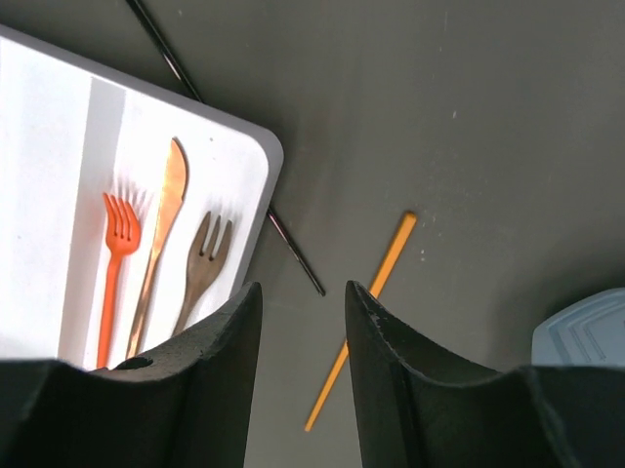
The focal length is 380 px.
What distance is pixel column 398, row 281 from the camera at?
25.0cm

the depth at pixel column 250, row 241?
22.9cm

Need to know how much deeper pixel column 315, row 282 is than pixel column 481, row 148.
3.8cm

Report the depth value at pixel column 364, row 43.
20.6cm

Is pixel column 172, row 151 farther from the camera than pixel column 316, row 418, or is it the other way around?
pixel column 316, row 418

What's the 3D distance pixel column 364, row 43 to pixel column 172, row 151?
12.7cm

